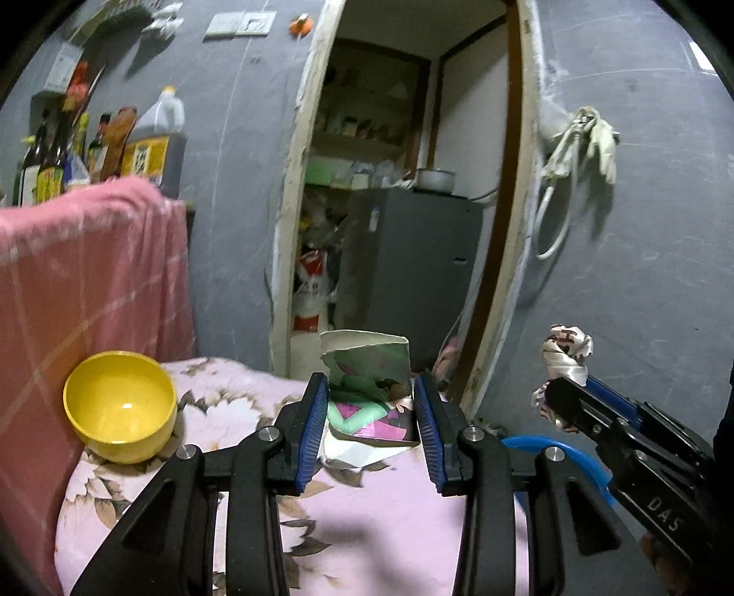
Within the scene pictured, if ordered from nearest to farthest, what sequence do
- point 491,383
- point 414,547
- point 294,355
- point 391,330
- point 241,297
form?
point 414,547
point 241,297
point 491,383
point 391,330
point 294,355

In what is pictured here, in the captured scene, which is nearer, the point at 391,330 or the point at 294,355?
the point at 391,330

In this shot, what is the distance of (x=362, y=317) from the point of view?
1.234 metres

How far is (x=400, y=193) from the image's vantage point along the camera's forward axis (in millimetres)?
1019

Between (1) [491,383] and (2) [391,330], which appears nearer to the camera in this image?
(1) [491,383]

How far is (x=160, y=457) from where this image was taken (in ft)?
0.665

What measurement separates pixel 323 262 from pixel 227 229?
1.047m

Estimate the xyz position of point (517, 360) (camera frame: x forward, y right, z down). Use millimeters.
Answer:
(953, 567, 195)

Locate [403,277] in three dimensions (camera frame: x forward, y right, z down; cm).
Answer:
(115.1, 14.5, -12.9)

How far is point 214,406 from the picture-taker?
28.2 centimetres

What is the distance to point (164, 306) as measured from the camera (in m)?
0.403

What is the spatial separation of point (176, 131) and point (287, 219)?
0.339 m

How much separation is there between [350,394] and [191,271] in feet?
2.079

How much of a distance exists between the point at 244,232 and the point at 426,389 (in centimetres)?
61.6

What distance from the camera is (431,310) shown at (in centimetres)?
125.6

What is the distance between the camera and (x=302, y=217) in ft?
5.058

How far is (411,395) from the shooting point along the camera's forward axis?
11.7 centimetres

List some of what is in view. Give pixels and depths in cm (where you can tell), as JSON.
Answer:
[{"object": "yellow bowl", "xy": [120, 406]}, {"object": "oil jug", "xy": [158, 142], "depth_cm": 33.7}, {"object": "blue bin", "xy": [586, 461], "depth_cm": 35.1}, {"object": "pink floral tablecloth", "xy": [381, 527], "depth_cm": 19.4}]
